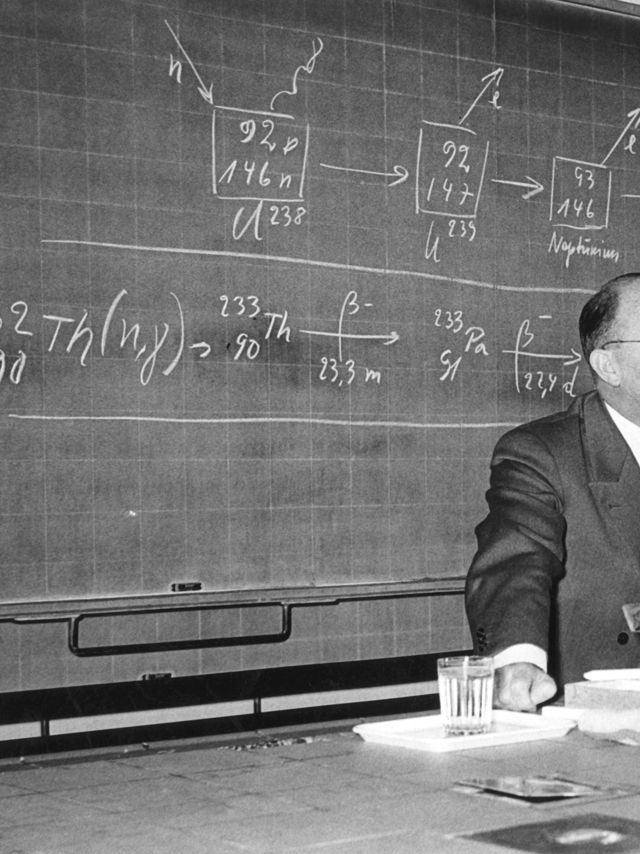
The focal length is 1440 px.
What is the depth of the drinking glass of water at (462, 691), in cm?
179.6
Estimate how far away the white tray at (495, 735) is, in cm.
181.2
